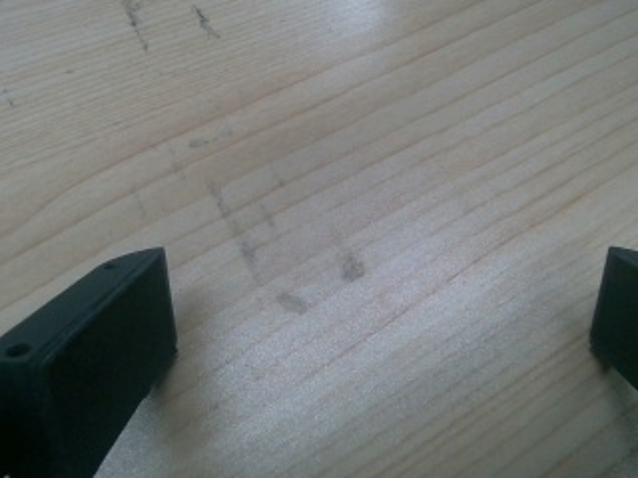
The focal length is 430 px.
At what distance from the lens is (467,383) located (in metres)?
0.102

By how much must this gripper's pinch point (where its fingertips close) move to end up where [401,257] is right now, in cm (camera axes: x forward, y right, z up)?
(0.2, 0.8, 0.2)

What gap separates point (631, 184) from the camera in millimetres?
124

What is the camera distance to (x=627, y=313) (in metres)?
0.079

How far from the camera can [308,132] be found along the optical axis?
0.133 meters

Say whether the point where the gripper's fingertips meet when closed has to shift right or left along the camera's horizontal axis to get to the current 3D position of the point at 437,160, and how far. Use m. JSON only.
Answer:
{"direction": "right", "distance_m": 0.021}

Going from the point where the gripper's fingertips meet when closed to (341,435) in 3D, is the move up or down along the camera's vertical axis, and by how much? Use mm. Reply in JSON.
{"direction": "down", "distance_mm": 37}

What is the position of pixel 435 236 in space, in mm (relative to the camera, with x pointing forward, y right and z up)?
(118, 32, 1)

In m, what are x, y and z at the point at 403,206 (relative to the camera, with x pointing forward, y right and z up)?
(0.122, 0.024, 0.009)

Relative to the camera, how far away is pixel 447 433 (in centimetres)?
9.8

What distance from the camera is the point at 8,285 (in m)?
0.114

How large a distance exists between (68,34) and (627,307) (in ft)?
0.595

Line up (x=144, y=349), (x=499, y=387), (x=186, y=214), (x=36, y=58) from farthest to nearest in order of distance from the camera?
(x=36, y=58) → (x=186, y=214) → (x=499, y=387) → (x=144, y=349)

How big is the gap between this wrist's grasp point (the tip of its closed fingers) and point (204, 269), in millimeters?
44

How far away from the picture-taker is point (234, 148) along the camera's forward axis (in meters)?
0.131

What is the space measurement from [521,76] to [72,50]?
151 millimetres

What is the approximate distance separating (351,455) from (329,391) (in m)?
0.015

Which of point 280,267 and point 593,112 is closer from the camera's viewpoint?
point 280,267

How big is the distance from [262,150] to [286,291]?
4.5 centimetres

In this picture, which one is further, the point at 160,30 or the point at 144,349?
the point at 160,30

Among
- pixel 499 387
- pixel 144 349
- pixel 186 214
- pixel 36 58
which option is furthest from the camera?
pixel 36 58

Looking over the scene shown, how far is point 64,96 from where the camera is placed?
0.459 feet

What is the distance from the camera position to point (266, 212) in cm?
12.2

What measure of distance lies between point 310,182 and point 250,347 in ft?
0.161

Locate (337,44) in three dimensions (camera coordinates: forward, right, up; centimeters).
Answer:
(14.8, 0.7, 6.7)
